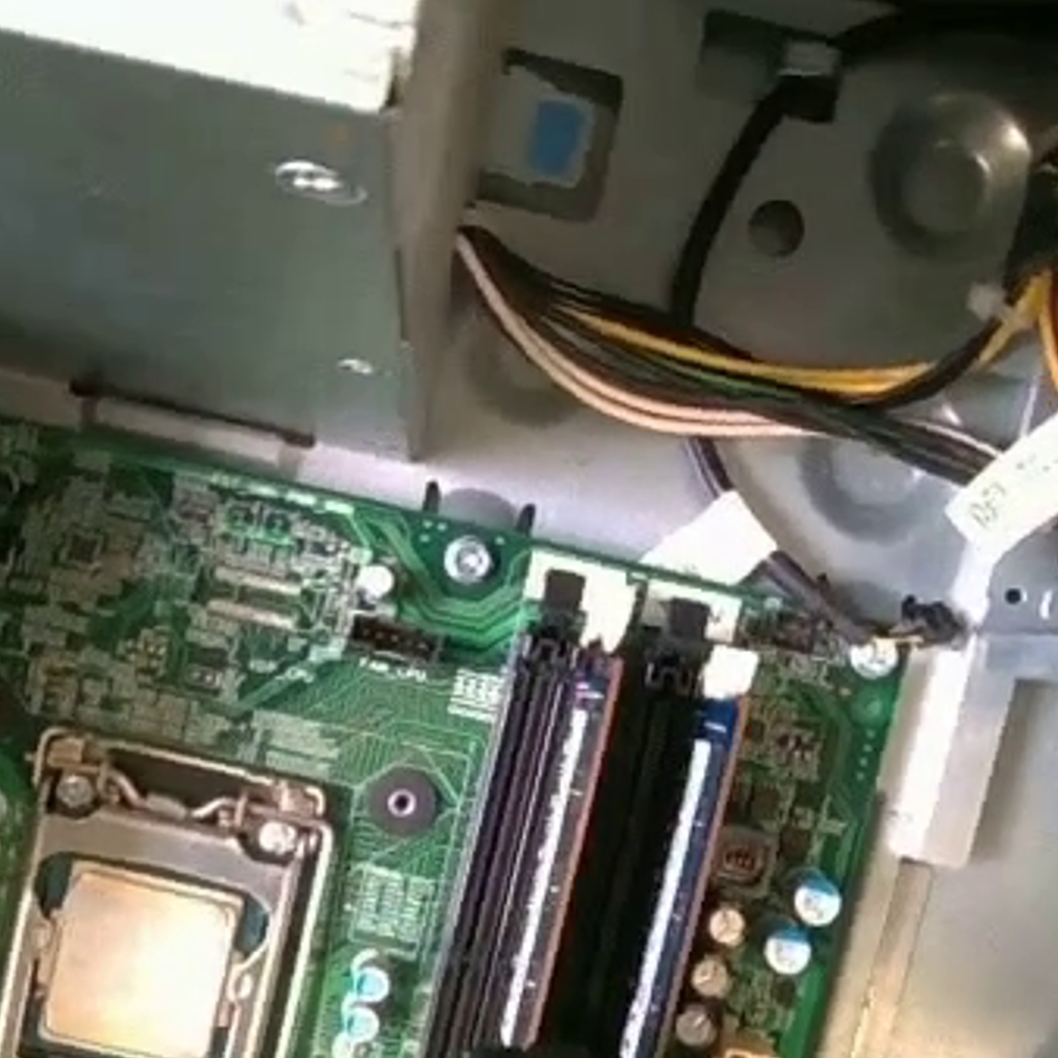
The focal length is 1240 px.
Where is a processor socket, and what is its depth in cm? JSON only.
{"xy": [179, 865], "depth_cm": 21.2}
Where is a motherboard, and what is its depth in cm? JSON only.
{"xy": [82, 818], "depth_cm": 21.3}
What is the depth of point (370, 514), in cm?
21.2
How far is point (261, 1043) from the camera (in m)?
0.216
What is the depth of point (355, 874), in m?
0.217
